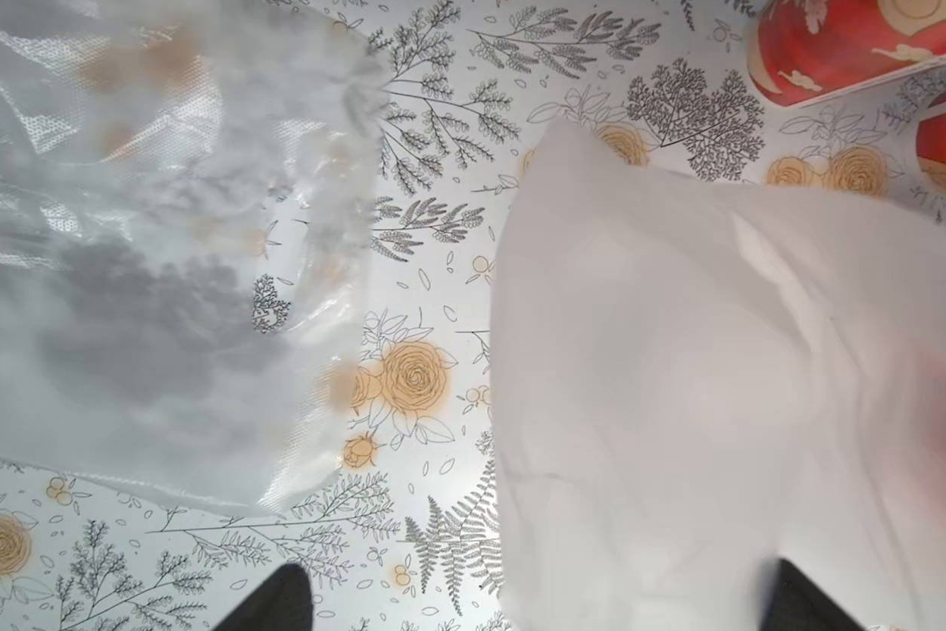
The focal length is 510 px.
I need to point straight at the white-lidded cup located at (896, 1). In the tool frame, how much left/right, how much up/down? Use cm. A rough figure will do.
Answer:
right 12, up 9
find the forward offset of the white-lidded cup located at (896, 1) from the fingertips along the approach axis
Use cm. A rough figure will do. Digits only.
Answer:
13
